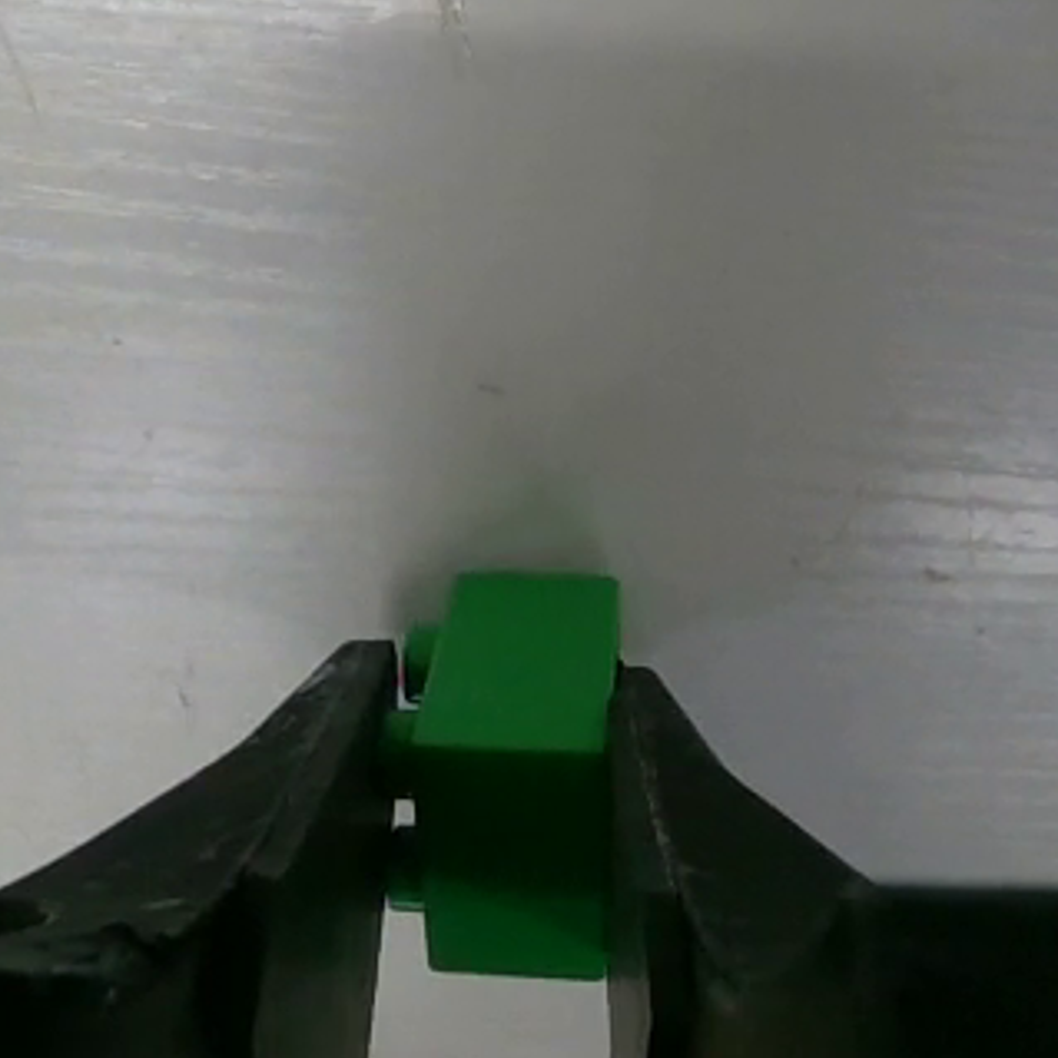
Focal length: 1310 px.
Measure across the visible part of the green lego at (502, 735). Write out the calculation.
Physical size ≈ 4.4 cm
Endpoints: (494, 974), (508, 573)
Size in the image = √((508 - 494)² + (974 - 573)²) = 401 px
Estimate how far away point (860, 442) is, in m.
0.14
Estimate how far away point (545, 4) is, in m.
0.12
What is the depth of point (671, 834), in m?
0.09
